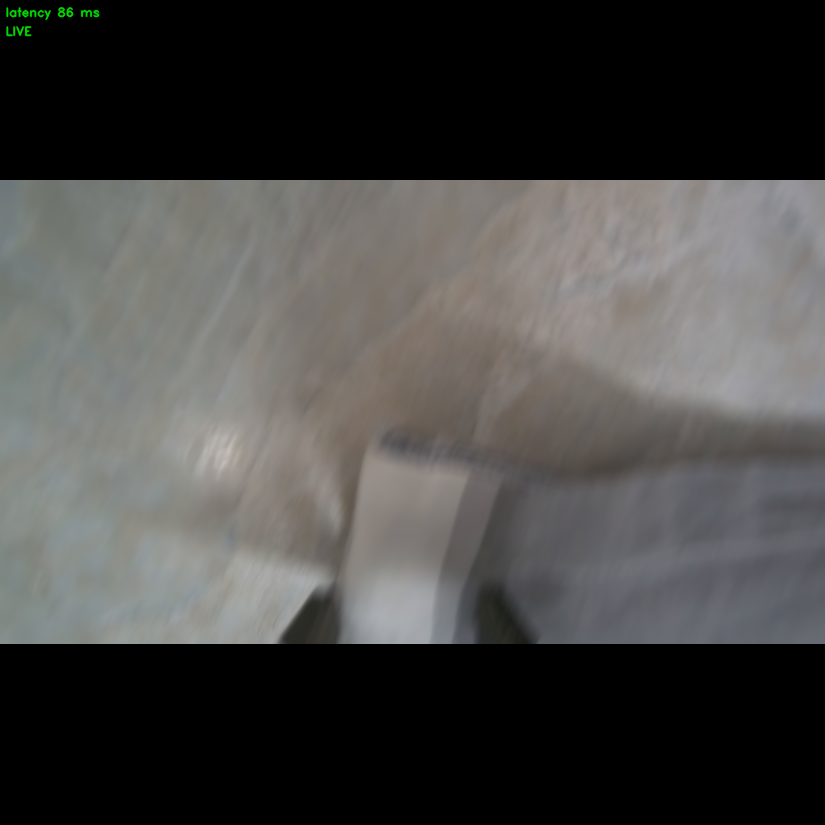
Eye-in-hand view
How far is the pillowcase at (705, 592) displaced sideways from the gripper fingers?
right: 79 mm

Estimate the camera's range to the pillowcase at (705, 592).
103 mm

